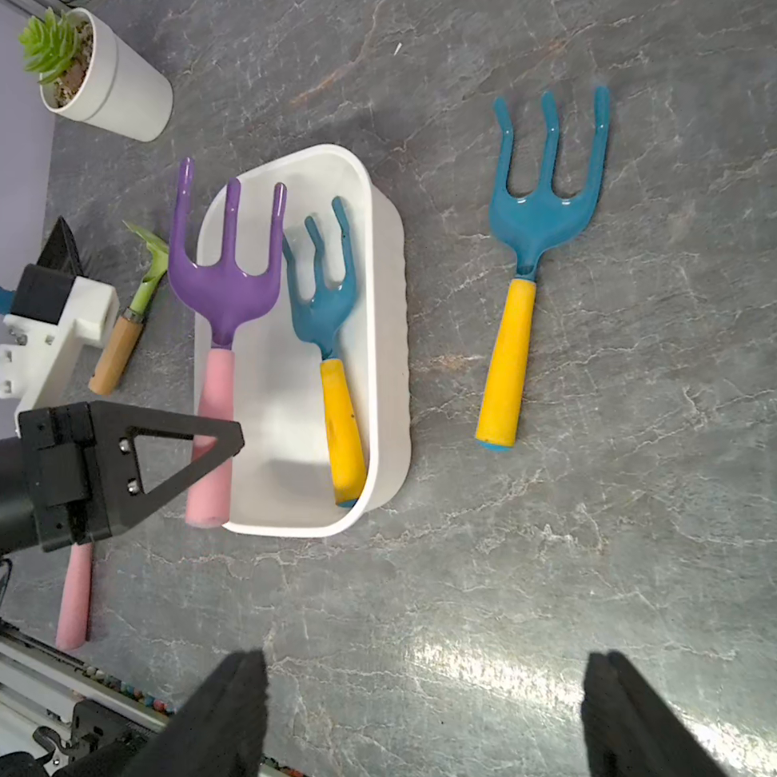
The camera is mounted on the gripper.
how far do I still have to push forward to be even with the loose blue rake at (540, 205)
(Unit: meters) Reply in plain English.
To be level with the loose blue rake at (540, 205), the gripper must still advance 0.297 m.
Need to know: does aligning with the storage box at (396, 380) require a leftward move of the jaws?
Yes.
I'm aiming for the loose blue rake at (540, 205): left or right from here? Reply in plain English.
To bring the tool in line with the loose blue rake at (540, 205), nudge it right.
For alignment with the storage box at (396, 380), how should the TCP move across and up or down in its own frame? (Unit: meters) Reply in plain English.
The in-plane displacement from the gripper axis to the storage box at (396, 380) amounts to 0.017 m to the left and 0.070 m down.
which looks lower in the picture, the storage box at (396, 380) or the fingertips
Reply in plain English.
The fingertips are lower in the picture.
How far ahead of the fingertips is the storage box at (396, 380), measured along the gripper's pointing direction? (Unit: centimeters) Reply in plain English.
Depth-wise, along the approach, the storage box at (396, 380) lies in front of the fingers by 25.7 cm.
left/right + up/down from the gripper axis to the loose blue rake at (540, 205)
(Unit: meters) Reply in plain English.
The alignment correction needed for the loose blue rake at (540, 205) in the gripper's frame is 0.077 m to the right and 0.028 m up.
